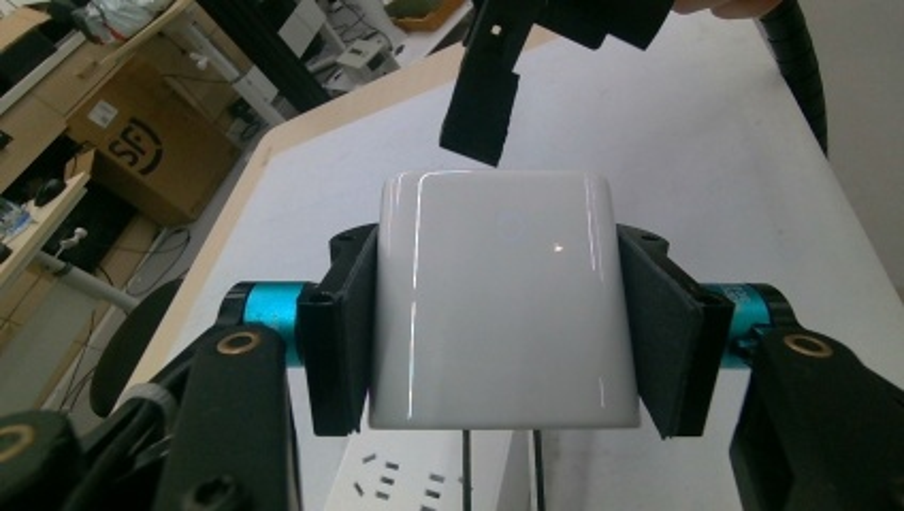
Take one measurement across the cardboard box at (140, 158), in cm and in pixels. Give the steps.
Physical span: about 58.1 cm
Opposite edges: (111, 190), (191, 107)
Span in the image = sqrt((191 - 111)^2 + (190 - 107)^2) = 115 px
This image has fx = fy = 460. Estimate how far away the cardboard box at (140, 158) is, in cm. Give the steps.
Distance from the camera = focal length * physical span / span in the image = 460 * 58.1 / 115 = 232.4 cm
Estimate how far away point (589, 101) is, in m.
0.34
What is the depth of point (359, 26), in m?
2.65
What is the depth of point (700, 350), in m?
0.06
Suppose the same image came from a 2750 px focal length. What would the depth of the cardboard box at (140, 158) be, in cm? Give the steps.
Distance from the camera = focal length * physical span / span in the image = 2750 * 58.1 / 115 = 1389.3 cm
